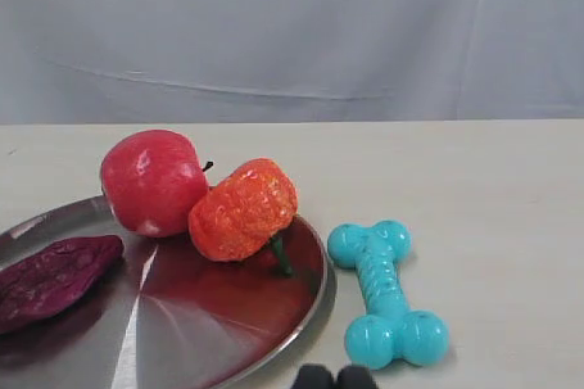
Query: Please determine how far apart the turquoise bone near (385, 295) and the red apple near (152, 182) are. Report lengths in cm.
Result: roughly 19.4 centimeters
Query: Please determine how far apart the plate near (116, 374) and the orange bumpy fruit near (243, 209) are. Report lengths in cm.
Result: roughly 13.6 centimeters
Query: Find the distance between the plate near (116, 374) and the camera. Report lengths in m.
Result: 0.379 meters or so.
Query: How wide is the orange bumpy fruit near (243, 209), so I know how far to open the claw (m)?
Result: The orange bumpy fruit near (243, 209): about 0.054 meters.
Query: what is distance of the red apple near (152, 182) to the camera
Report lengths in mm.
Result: About 461 millimeters from the camera.
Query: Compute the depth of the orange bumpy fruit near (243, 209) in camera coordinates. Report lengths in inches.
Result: The camera is 17.2 inches from the orange bumpy fruit near (243, 209).
